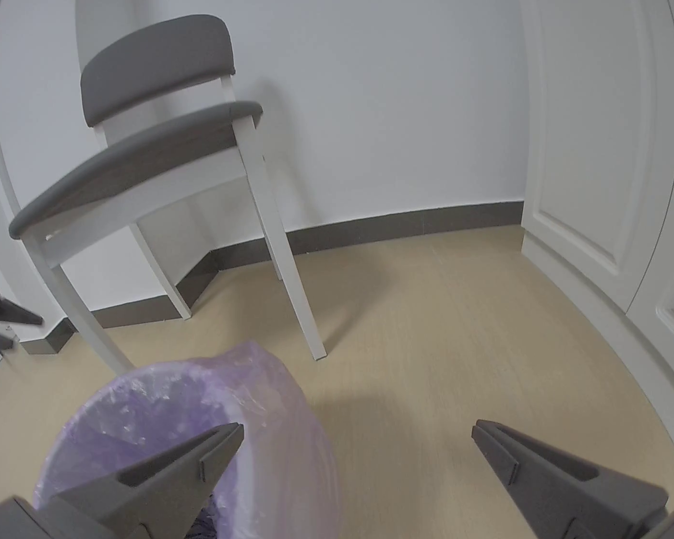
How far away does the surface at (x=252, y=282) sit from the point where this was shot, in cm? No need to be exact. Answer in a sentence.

Relative to the camera, the surface at (x=252, y=282) sits at a depth of 80 centimeters.

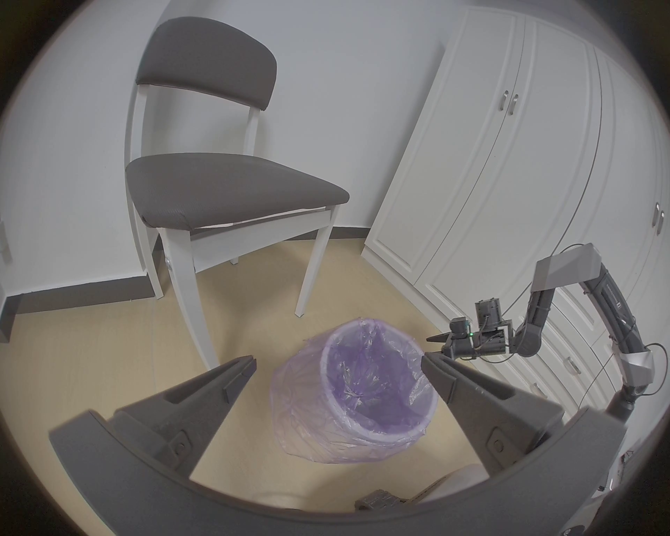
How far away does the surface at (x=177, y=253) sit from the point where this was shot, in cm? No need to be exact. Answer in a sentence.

Relative to the camera, the surface at (x=177, y=253) sits at a depth of 14 centimeters.

